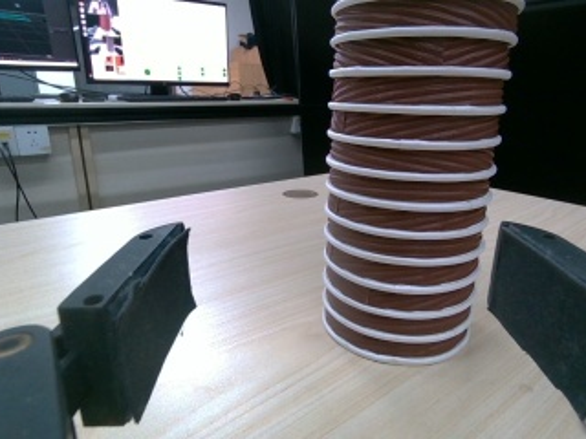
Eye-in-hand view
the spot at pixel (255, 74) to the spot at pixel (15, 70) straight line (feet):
7.2
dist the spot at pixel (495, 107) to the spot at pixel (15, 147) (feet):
4.5
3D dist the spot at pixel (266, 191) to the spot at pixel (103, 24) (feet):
4.5
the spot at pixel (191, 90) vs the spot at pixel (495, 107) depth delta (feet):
5.4
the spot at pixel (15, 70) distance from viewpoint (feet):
4.7
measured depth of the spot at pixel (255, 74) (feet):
11.2
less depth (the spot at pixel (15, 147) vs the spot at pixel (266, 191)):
spot at pixel (266, 191)
